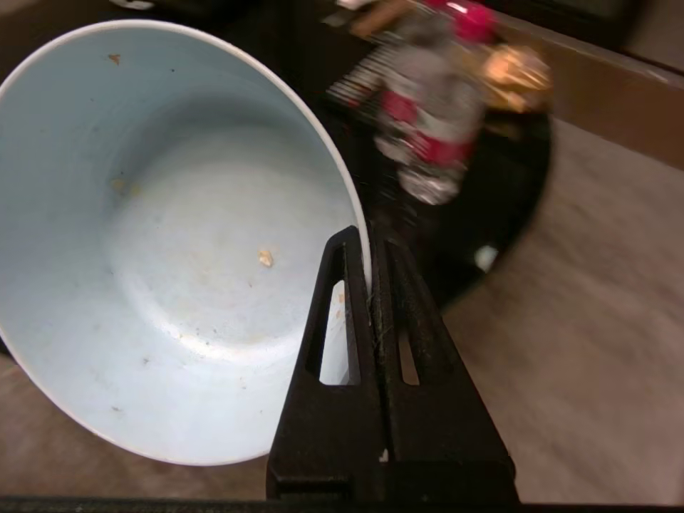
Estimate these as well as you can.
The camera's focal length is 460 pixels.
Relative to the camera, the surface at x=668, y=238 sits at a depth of 44.2 in.
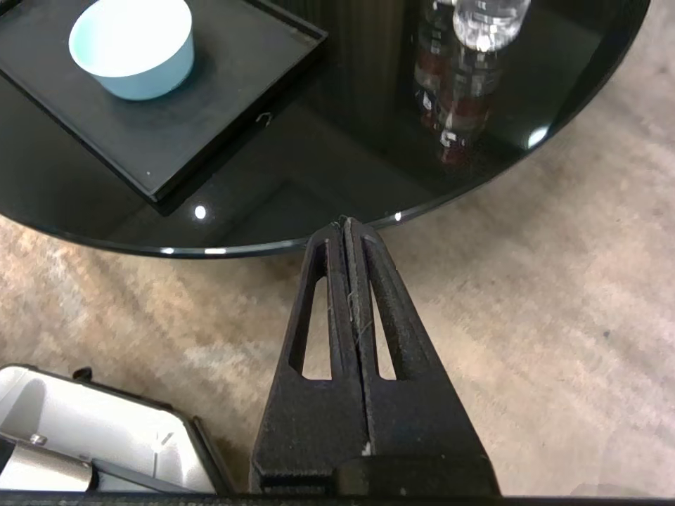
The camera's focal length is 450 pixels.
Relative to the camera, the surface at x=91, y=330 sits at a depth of 32.3 in.
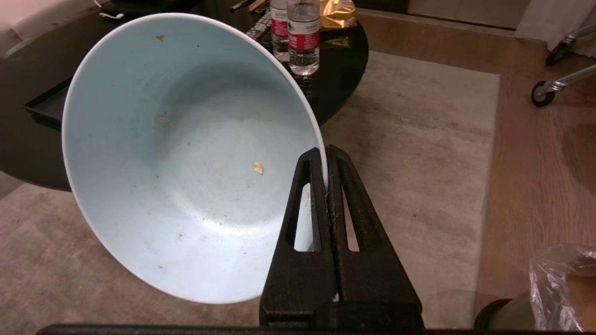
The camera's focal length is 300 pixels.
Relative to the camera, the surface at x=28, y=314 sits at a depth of 31.0 in.
